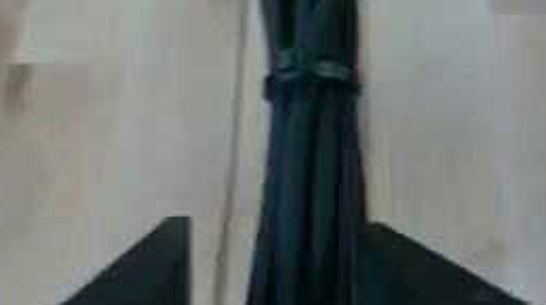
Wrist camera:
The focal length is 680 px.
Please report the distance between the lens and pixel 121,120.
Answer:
232 millimetres
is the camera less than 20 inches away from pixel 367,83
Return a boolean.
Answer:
true
